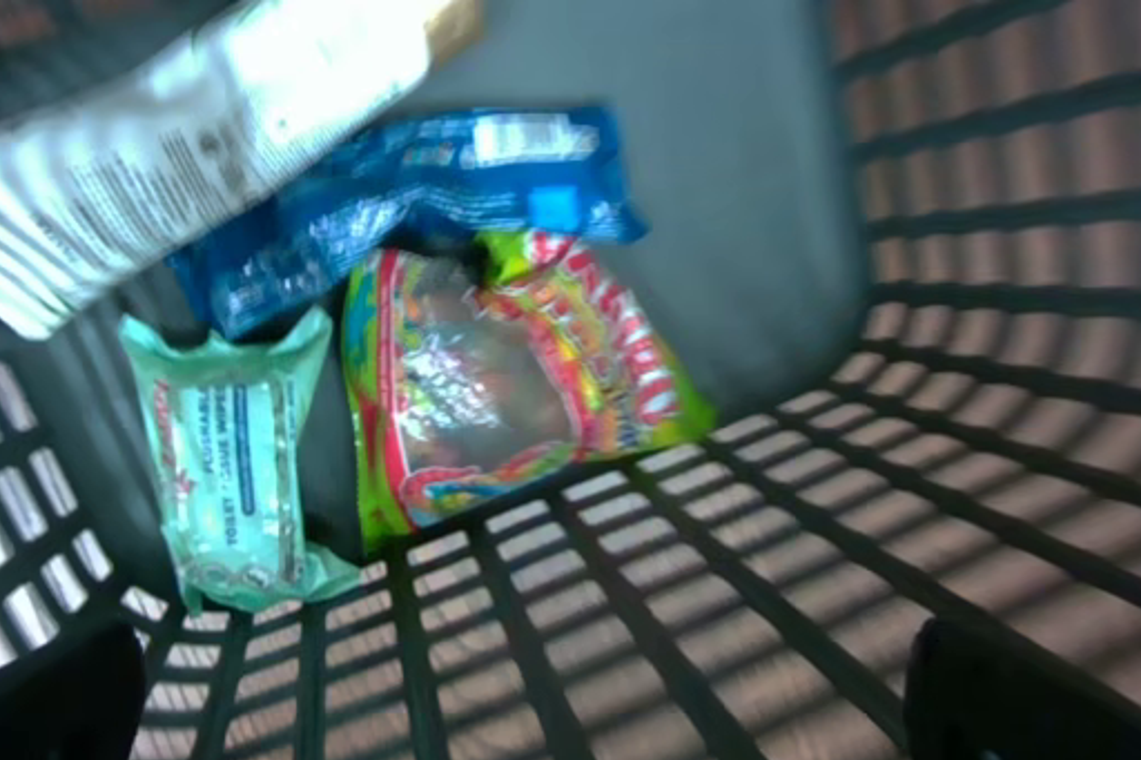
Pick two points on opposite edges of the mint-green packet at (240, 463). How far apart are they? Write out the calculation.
True size: about 10.6 cm
Opposite edges: (227, 344), (256, 610)
Apparent size = sqrt((256 - 227)^2 + (610 - 344)^2) = 268 px
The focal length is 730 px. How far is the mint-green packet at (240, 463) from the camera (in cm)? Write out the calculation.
Distance = focal length * true size / apparent size = 730 * 10.6 / 268 = 28.9 cm
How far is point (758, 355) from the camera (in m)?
0.35
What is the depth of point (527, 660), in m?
0.23
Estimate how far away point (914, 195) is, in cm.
30.2
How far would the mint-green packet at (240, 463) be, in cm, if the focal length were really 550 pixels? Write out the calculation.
Distance = focal length * true size / apparent size = 550 * 10.6 / 268 = 21.8 cm
